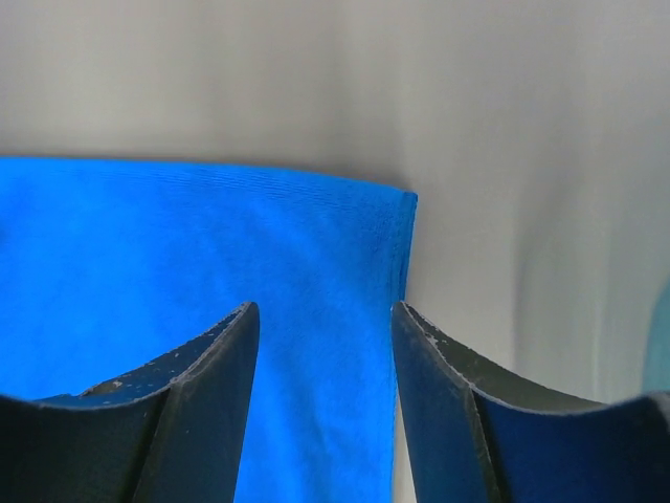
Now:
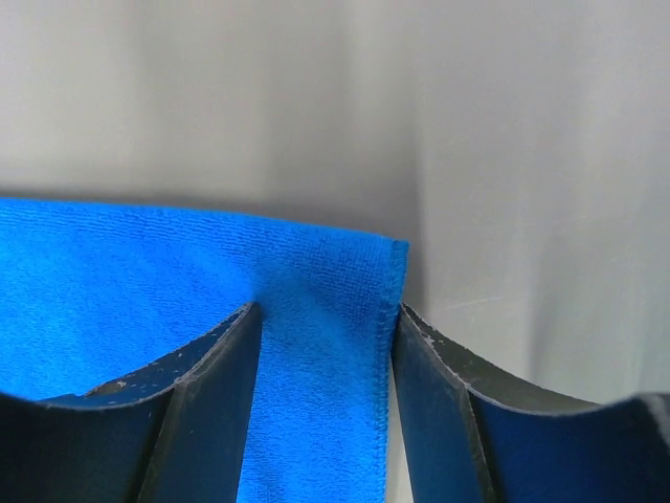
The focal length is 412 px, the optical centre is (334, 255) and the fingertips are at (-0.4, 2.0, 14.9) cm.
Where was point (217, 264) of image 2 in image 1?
[266, 208]
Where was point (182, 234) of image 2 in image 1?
[239, 185]
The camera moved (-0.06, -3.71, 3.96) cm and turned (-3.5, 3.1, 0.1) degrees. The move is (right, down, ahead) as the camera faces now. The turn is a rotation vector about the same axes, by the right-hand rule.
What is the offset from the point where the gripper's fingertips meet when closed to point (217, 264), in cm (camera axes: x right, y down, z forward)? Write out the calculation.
Same point in image 1: (266, 208)
Lens distortion: small
Without the rotation = (266, 208) rotated by (3.5, -3.1, -0.1) degrees = (242, 182)
Disparity in y = 182 − 264 = -82 px
Pixels from centre = 182 − 255 = -73 px
Depth = (focal length × move down − pixels from centre × move ahead) ÷ disparity = (412 × (-3.71) − (-73) × 3.96) ÷ (-82) = (-1528.52 − (-289.08)) ÷ (-82) = -1239.44 ÷ (-82) = 15.1 cm
Right of the camera = (x − centre x) × depth ÷ focal length = (217 − 334) × 15.1 ÷ 412 = -4.3 cm
Down from the camera = (y − centre y) × depth ÷ focal length = (264 − 255) × 15.1 ÷ 412 = 0.3 cm
From the fingertips = (right, down, depth) − fingertips = (-4.3, 0.3, 15.1) − (-0.4, 2.0, 14.9) = (-3.9, -1.7, 0.2) cm
Between the fingers? maybe
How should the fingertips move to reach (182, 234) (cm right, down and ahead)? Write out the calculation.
Same point in image 1: (239, 185)
Lens distortion: small
Without the rotation = (239, 185) rotated by (3.5, -3.1, -0.1) degrees = (214, 158)
Disparity in y = 158 − 234 = -76 px
Pixels from centre = 158 − 255 = -97 px
Depth = (focal length × move down − pixels from centre × move ahead) ÷ disparity = (412 × (-3.71) − (-97) × 3.96) ÷ (-76) = (-1528.52 − (-384.12)) ÷ (-76) = -1144.4 ÷ (-76) = 15.1 cm
Right of the camera = (x − centre x) × depth ÷ focal length = (182 − 334) × 15.1 ÷ 412 = -5.6 cm
Down from the camera = (y − centre y) × depth ÷ focal length = (234 − 255) × 15.1 ÷ 412 = -0.8 cm
From the fingertips = (right, down, depth) − fingertips = (-5.6, -0.8, 15.1) − (-0.4, 2.0, 14.9) = (-5.2, -2.8, 0.2) cm
Between the fingers? no
